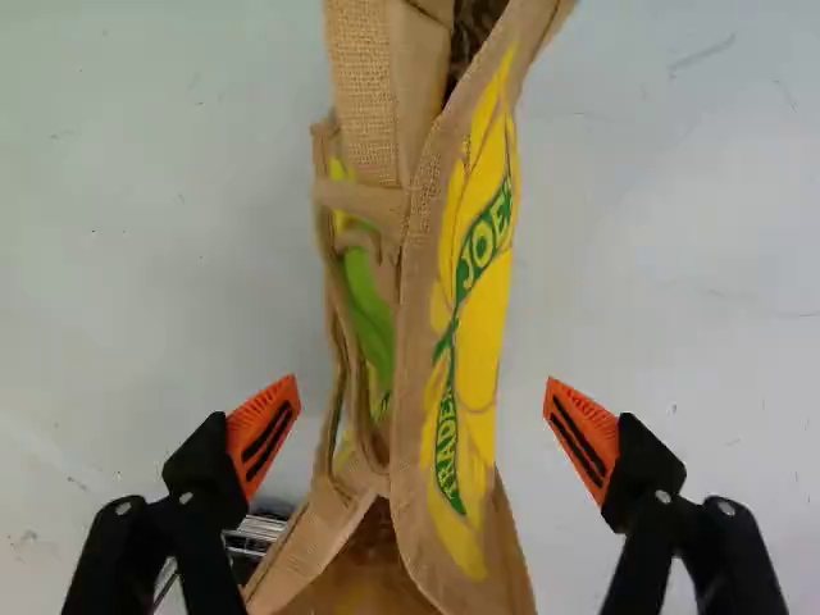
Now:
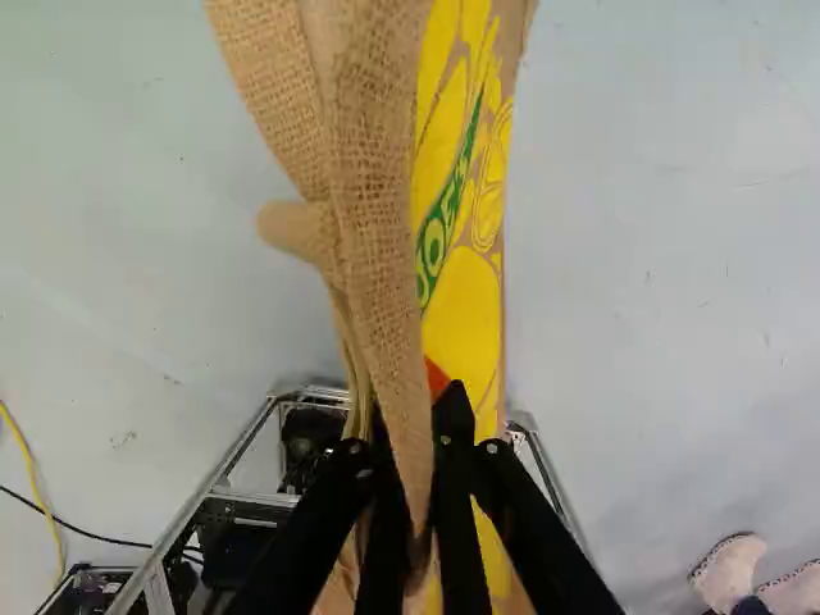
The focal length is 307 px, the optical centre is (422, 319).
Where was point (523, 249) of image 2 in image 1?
[526, 370]
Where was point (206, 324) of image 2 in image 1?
[118, 427]
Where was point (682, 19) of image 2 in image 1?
[745, 123]
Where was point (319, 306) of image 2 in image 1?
hidden
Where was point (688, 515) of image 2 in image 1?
out of view
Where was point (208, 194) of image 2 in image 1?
[123, 277]
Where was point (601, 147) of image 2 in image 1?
[632, 265]
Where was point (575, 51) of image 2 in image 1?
[611, 151]
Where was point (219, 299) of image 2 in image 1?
[135, 399]
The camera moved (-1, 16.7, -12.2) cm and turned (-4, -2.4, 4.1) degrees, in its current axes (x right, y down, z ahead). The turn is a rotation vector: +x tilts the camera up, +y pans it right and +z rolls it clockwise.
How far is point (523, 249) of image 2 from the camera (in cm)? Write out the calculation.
In image 1: (526, 370)
Lens distortion: small
Without the rotation = (526, 370) rotated by (4, 2.4, -4.1) degrees = (542, 341)
Disparity in y = 341 - 249 = 92 px
Pixels from centre = 341 - 319 = 22 px
Depth = (focal length * move down - pixels from centre * move ahead) / disparity = (307 * 16.7 - 22 * (-12.2)) / 92 = (5126.9 - (-268.4)) / 92 = 5395.3 / 92 = 58.6 cm
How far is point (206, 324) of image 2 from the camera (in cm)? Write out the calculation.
In image 1: (118, 427)
Lens distortion: too large to triangulate
Depth by eye: about 65.3 cm
